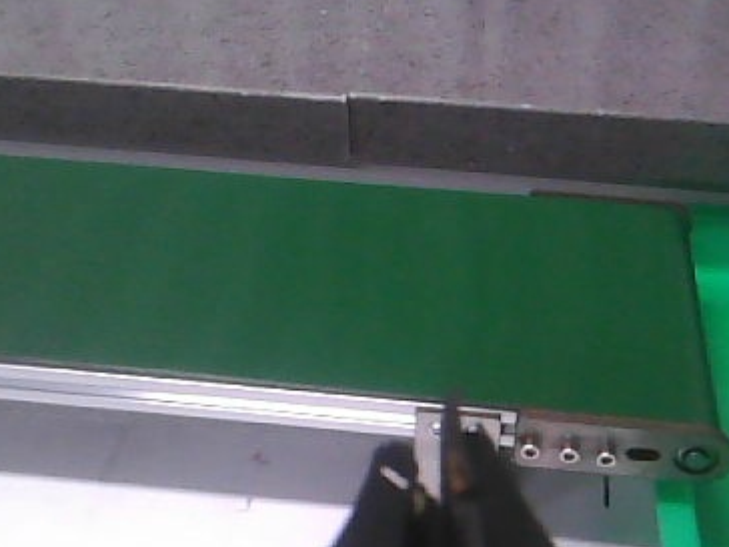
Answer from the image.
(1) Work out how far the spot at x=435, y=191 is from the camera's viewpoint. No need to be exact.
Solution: 49 cm
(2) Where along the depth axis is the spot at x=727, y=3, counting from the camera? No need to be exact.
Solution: 62 cm
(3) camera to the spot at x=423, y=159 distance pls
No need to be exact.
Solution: 54 cm
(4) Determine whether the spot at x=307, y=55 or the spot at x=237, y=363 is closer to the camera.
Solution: the spot at x=237, y=363
